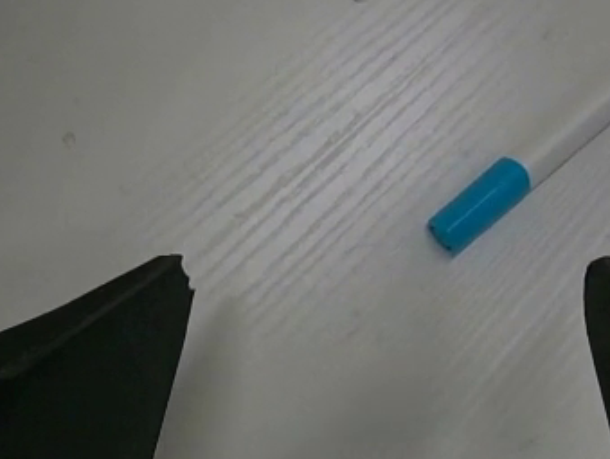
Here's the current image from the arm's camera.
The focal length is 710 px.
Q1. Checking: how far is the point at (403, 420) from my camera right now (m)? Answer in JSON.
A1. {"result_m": 0.194}

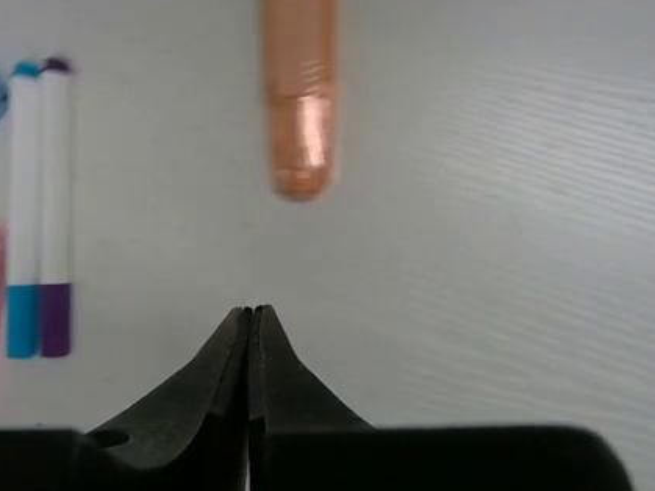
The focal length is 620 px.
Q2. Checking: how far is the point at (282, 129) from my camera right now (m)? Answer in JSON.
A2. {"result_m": 0.231}

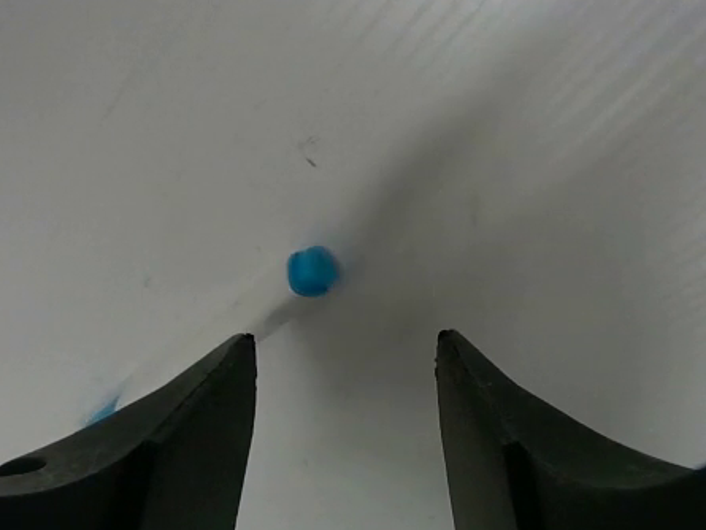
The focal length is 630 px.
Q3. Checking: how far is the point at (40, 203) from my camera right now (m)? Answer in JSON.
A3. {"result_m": 0.186}

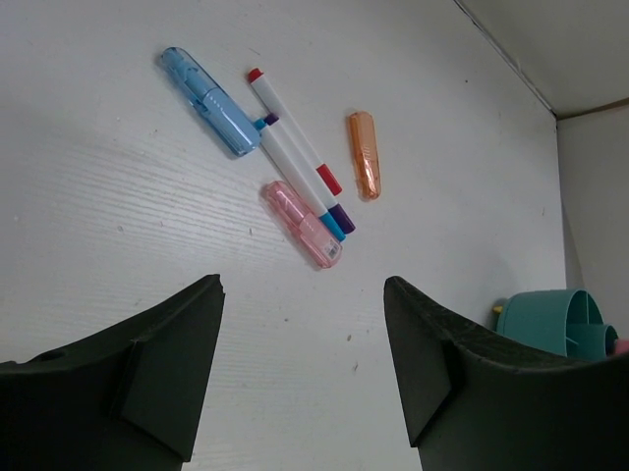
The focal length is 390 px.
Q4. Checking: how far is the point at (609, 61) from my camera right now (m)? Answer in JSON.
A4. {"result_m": 0.683}

